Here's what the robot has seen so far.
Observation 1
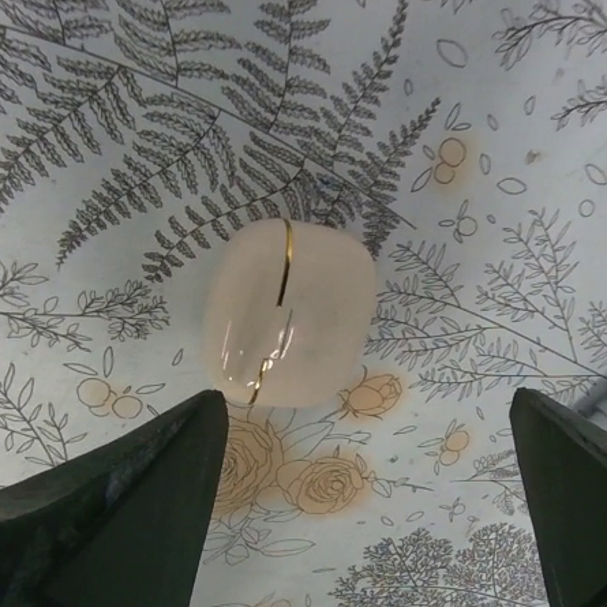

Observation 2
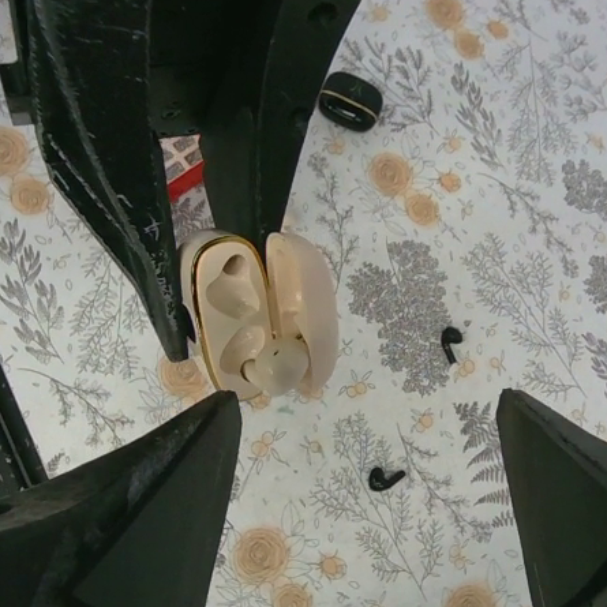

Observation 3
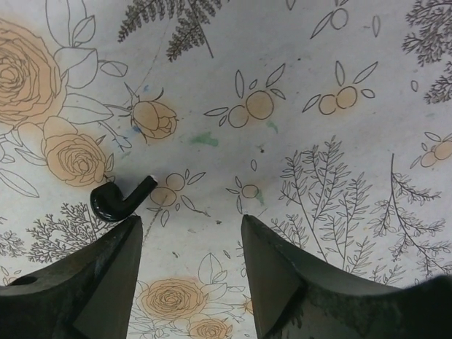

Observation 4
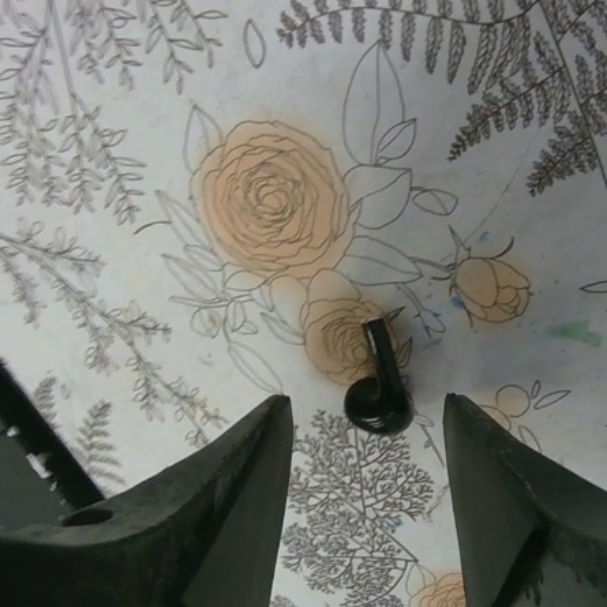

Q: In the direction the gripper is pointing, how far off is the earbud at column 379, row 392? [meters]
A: Around 0.005 m.
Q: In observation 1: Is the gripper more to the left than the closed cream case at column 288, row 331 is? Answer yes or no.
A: No.
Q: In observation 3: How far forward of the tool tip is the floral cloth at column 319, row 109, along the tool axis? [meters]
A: Around 0.026 m.
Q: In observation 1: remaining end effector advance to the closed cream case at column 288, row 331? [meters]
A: Around 0.009 m.
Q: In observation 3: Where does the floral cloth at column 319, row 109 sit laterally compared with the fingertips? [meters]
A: 0.054 m right.
